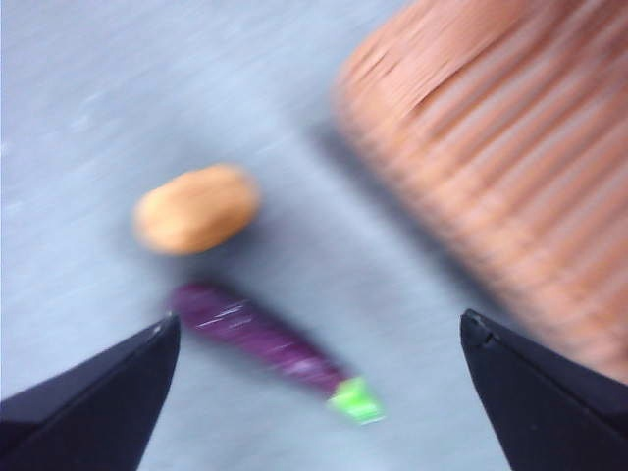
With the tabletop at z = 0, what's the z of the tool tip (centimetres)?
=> 22
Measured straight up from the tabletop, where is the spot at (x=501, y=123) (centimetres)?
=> 6
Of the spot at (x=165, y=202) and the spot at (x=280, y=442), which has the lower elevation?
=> spot at (x=280, y=442)
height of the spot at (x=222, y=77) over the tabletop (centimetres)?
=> 0
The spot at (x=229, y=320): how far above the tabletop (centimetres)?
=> 4
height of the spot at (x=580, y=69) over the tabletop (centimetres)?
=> 8
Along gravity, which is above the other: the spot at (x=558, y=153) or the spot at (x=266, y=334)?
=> spot at (x=558, y=153)
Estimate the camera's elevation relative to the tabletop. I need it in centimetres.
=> 35
